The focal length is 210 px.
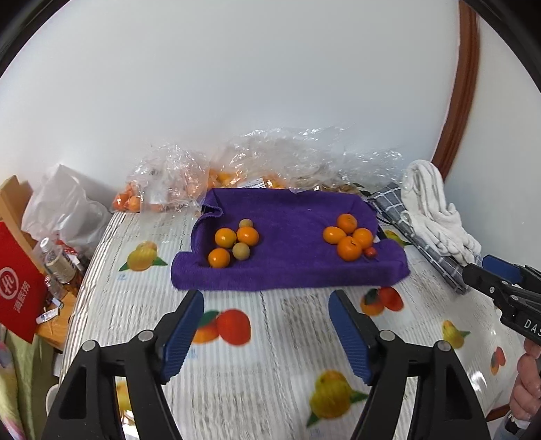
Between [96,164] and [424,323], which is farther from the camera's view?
[96,164]

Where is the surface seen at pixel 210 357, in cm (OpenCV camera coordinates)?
(-7.1, 15.9, 20.5)

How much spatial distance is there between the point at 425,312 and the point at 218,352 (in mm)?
329

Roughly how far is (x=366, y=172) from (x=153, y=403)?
50.5 centimetres

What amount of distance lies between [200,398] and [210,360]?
0.05 meters

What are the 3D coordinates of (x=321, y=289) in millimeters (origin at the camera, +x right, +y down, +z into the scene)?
(75, 102, 297)

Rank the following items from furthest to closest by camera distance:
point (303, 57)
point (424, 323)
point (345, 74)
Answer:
point (345, 74) → point (303, 57) → point (424, 323)

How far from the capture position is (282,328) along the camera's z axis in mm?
246

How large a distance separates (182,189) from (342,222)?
316 millimetres

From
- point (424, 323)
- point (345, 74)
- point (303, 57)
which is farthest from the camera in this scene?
point (345, 74)

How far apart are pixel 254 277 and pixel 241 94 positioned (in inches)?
14.84

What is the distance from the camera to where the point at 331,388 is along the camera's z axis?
7.18 inches

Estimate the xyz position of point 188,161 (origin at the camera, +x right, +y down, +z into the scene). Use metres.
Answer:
(-0.170, -0.124, 0.411)

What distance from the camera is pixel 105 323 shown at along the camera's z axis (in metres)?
0.21

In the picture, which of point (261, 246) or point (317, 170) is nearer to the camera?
point (261, 246)

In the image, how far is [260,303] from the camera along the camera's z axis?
273mm

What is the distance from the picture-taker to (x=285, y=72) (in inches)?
15.13

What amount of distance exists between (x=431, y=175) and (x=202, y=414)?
601 millimetres

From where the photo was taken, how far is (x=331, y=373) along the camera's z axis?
19.8cm

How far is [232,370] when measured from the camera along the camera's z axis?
19.6 cm

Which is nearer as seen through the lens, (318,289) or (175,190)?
(318,289)

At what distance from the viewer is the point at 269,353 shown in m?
0.22

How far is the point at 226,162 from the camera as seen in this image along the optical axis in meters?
0.45
